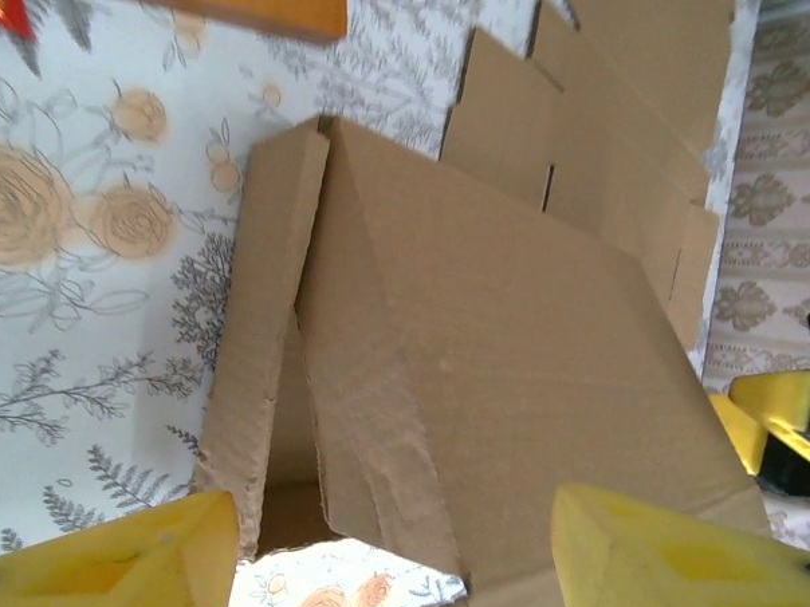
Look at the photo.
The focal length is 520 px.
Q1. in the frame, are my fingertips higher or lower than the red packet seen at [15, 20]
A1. The fingertips are lower in the frame.

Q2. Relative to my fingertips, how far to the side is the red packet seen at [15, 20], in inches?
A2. Best guess: 4.6 inches to the left.

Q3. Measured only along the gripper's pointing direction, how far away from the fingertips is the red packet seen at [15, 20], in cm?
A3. Roughly 11.4 centimetres.

